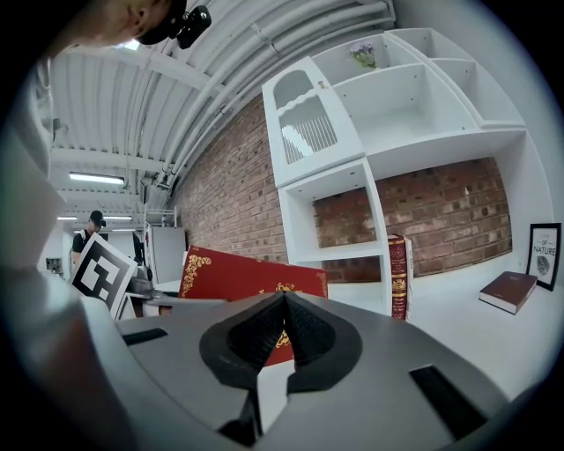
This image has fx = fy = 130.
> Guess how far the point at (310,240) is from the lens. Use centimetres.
Approximately 54.6 cm.
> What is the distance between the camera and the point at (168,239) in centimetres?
Approximately 161.9 cm.
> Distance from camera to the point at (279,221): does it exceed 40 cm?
Yes.
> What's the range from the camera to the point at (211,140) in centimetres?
Approximately 149.0 cm.
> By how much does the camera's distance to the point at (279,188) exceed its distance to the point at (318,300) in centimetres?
Approximately 37.0 cm.
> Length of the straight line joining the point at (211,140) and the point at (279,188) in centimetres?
Approximately 174.8 cm.
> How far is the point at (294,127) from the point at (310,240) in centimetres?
Approximately 44.8 cm.
